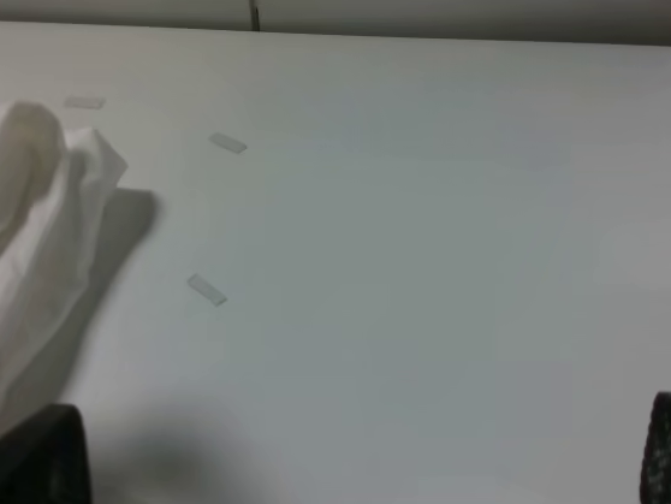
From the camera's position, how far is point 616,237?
502 millimetres

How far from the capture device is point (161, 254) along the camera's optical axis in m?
0.474

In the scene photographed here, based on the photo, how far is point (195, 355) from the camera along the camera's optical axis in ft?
1.381

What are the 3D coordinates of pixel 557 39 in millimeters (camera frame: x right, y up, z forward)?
(216, 206, 714)

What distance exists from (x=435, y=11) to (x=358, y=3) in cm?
7.4

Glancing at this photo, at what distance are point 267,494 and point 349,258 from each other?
173mm

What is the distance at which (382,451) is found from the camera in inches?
15.01

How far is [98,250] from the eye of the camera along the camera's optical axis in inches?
18.68

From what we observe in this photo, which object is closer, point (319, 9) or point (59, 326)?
point (59, 326)

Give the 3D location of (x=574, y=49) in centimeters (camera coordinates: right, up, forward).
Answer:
(21.6, 18.3, 66.5)

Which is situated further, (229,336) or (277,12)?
(277,12)

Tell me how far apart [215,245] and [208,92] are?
7.59 inches

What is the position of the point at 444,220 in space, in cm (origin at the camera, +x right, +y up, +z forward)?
(7.7, 2.2, 51.0)

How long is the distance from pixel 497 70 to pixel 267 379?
1.231 feet

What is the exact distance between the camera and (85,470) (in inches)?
4.55

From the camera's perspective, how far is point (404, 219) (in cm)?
51.0

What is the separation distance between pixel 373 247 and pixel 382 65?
229mm

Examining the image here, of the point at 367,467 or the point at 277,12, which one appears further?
the point at 277,12

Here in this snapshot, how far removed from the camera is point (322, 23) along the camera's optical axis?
71.3 centimetres

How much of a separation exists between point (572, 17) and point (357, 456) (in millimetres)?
505

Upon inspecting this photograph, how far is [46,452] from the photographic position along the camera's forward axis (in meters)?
0.101
